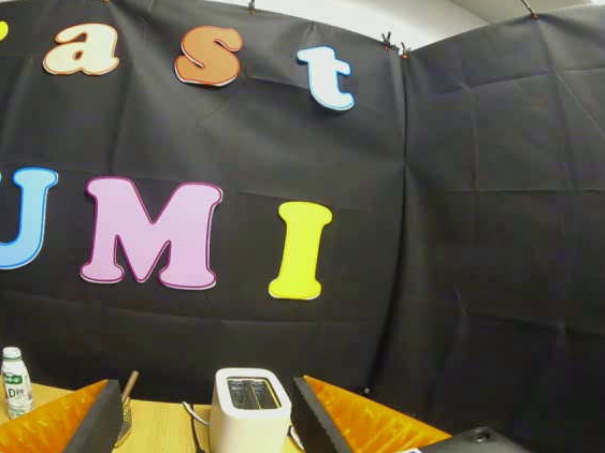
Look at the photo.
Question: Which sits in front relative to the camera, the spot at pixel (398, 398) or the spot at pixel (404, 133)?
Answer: The spot at pixel (398, 398)

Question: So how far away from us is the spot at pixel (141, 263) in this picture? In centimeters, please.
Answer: Approx. 84.0cm

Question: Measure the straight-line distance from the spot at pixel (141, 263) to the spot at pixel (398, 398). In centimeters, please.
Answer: Approx. 94.1cm

